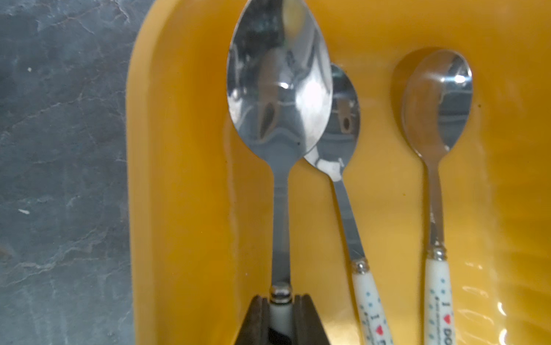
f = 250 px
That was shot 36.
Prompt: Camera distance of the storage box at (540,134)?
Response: Close to 4.0 in.

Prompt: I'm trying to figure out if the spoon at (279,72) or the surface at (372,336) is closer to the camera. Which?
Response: I'd say the spoon at (279,72).

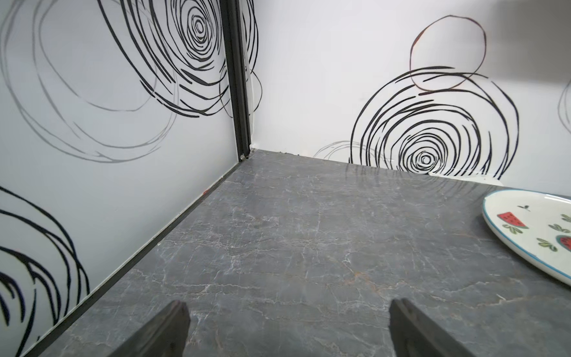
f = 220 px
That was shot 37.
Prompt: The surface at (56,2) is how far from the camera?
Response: Roughly 8.9 in.

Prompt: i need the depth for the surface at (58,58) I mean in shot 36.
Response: Around 5.4 in.

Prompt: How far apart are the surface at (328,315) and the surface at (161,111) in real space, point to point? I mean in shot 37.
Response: approx 14.4 in

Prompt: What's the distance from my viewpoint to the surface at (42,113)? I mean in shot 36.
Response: About 5.3 in from the camera.

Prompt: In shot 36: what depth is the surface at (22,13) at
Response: It's about 5.5 in away.

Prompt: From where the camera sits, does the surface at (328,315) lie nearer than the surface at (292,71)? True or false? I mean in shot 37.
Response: True

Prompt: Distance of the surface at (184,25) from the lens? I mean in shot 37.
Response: Approximately 14.8 in.

